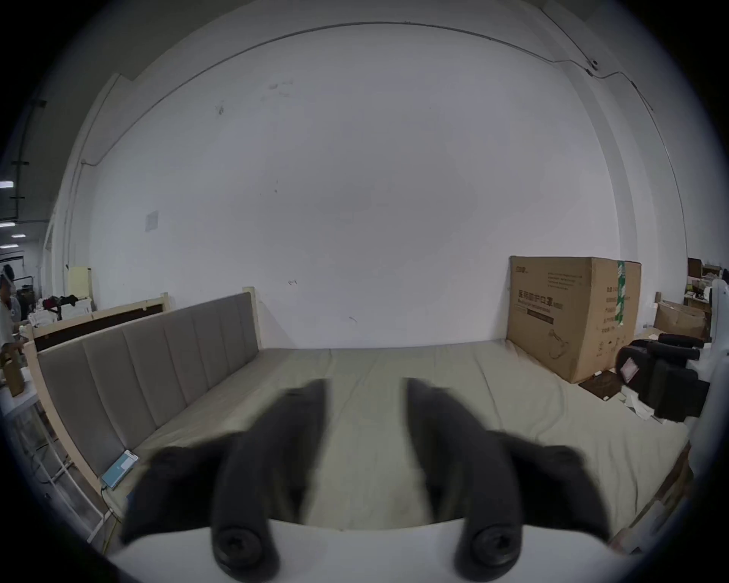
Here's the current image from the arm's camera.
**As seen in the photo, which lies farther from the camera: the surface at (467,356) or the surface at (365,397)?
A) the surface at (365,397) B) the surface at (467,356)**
B)

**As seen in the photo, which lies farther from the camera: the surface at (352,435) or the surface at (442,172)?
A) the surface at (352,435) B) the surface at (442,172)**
B)

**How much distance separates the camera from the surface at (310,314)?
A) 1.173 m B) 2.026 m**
A)

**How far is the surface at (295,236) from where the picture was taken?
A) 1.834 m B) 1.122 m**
B)

